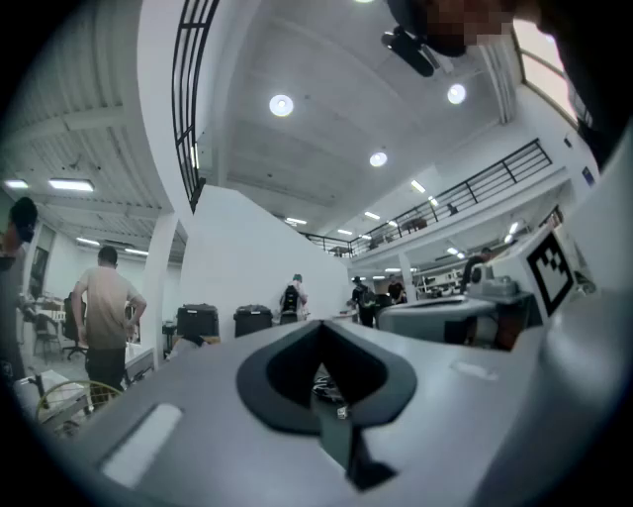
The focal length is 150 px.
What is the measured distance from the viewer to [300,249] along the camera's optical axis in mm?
3633

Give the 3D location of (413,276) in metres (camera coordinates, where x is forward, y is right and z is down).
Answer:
(4.350, 3.166, 0.985)

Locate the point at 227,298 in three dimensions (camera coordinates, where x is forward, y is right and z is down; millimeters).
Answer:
(2423, -1655, 955)

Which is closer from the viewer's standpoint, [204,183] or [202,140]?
[204,183]

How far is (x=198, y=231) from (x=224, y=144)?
9.665 ft

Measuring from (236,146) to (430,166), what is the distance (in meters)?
7.733

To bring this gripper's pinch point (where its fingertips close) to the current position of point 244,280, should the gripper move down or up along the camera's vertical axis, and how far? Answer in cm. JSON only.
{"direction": "down", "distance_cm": 60.9}

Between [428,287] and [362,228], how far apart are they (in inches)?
229.66

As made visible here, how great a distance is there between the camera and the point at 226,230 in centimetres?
279.9

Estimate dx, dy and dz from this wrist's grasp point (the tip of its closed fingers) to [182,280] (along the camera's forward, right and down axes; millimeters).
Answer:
(1965, -2411, 550)

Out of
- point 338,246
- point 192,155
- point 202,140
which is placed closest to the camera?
point 192,155

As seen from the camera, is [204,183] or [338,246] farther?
[338,246]

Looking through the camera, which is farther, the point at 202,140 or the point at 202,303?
the point at 202,140

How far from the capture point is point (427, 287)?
4.005 meters

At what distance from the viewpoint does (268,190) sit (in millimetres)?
6469

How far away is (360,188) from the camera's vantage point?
6.613m

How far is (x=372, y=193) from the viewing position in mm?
6550

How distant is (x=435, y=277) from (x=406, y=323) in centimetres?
506.8

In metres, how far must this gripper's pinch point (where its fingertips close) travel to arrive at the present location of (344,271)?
4.239

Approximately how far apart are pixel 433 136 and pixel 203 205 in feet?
23.866

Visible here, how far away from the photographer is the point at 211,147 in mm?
3881

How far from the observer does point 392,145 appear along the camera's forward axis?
4.424 meters

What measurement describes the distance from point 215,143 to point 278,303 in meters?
4.416

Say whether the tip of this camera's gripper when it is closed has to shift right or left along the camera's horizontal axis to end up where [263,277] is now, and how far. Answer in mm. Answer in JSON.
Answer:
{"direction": "left", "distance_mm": 1119}

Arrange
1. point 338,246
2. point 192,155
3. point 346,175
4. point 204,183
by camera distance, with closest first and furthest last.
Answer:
point 192,155
point 204,183
point 346,175
point 338,246

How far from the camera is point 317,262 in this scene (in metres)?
3.794

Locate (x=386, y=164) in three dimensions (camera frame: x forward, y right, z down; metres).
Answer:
(5.241, 2.759, -3.305)
